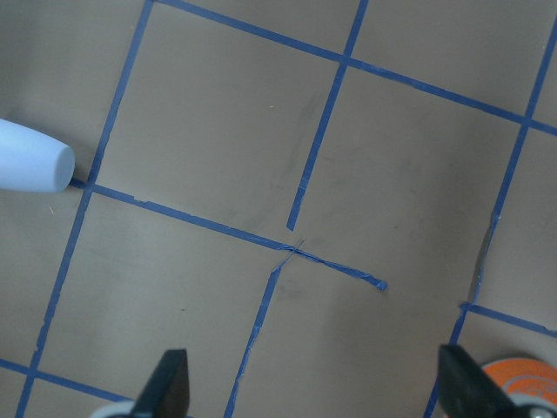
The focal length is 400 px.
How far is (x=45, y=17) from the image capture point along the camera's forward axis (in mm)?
477

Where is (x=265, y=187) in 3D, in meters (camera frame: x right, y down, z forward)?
(-0.017, -0.028, 0.492)

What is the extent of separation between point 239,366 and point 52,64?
428 mm

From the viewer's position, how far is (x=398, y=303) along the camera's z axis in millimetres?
501

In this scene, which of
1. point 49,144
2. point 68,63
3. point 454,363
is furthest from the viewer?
point 68,63

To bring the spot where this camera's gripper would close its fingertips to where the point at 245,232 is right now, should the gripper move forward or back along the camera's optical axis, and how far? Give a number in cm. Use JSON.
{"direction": "forward", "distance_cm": 33.3}

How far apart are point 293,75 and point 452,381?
1.376ft

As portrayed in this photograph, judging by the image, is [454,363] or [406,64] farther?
[406,64]

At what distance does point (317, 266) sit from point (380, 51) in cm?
27.2

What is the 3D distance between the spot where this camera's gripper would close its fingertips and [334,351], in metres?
0.365

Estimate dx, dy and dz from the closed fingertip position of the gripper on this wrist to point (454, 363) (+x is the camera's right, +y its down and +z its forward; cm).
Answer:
(4.5, -0.8, -2.9)

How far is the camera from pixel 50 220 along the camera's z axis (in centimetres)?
48.7

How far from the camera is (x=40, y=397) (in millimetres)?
495

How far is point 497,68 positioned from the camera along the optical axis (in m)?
0.494

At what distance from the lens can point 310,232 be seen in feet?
1.625

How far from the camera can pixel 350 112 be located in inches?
19.33

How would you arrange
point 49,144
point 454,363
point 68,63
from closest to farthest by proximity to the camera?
point 454,363 < point 49,144 < point 68,63

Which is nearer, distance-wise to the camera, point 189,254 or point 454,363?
point 454,363

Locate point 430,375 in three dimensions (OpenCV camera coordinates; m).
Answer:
(0.189, 0.207, 0.506)

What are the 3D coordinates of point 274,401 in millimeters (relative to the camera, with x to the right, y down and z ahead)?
(-6, 237, 502)

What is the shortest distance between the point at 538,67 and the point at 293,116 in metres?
0.308

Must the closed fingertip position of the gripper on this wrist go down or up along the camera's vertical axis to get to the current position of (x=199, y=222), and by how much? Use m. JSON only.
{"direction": "up", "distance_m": 0.043}

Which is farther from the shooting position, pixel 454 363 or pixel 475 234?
pixel 475 234

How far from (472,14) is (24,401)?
72.6 cm

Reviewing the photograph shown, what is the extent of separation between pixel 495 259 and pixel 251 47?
1.307 ft

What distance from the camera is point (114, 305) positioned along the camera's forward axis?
1.616 feet

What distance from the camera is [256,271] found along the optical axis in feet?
1.625
